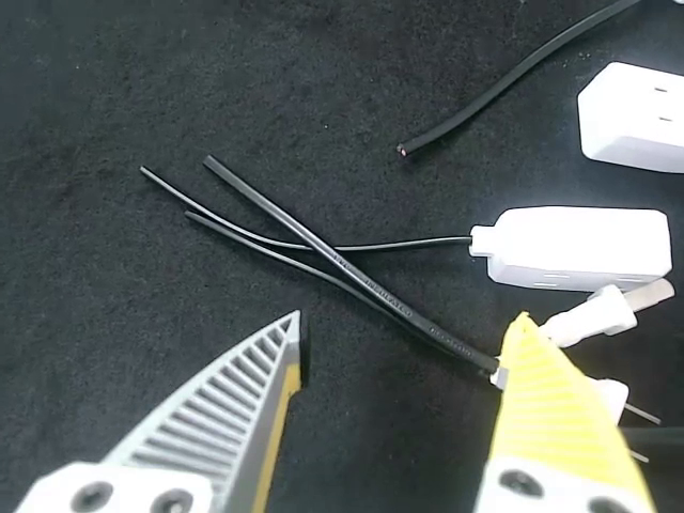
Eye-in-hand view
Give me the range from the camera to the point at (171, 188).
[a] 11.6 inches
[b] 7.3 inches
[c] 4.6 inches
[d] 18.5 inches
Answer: b
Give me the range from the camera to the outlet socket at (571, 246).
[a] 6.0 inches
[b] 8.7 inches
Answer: a
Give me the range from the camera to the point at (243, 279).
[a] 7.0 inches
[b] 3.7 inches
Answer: a
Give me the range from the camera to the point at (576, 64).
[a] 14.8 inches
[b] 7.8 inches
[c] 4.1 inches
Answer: b
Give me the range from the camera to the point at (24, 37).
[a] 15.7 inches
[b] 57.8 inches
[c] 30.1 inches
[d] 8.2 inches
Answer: d
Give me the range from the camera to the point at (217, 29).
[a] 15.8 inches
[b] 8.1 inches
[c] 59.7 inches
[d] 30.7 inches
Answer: b
